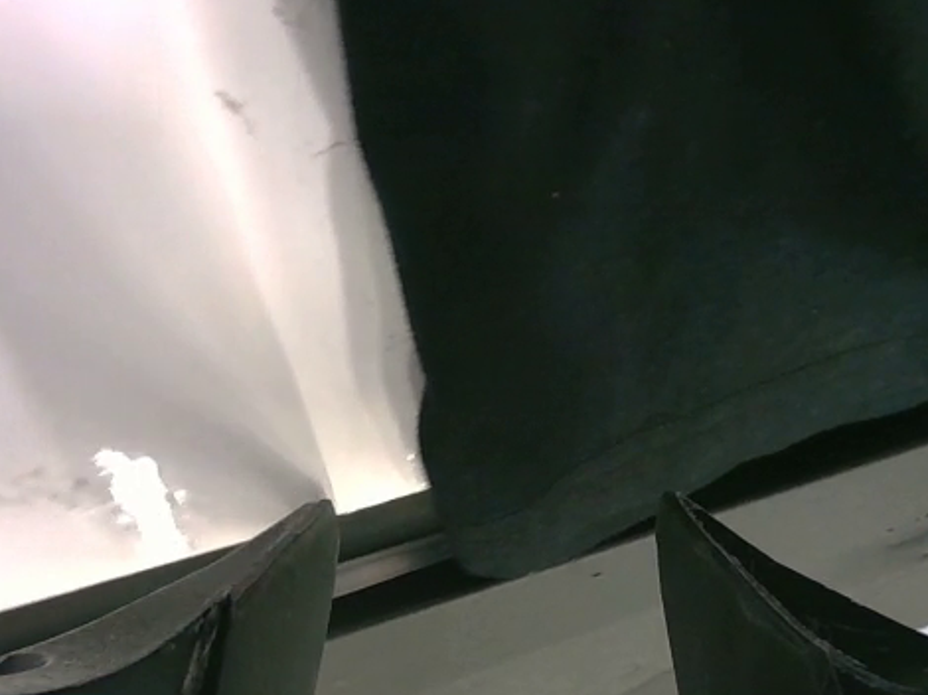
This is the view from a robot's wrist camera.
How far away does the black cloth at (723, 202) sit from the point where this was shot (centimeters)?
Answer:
About 14.2cm.
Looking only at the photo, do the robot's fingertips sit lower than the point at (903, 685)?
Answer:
No.
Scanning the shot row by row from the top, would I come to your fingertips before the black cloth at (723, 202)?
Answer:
No.
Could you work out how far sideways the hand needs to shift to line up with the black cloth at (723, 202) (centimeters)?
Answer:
Close to 4.3cm to the right.
